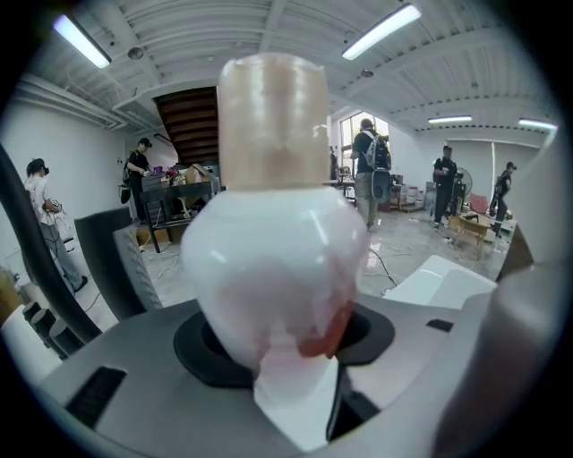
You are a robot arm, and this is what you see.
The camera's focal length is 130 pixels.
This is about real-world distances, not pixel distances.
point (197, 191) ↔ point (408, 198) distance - 5.83 metres.
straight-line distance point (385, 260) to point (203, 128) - 4.08 metres.
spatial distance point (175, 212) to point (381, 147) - 3.31 metres.
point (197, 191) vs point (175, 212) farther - Point (175, 212).
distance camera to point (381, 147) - 1.44 metres.
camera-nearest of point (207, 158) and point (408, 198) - Point (207, 158).
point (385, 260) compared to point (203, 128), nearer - Point (385, 260).
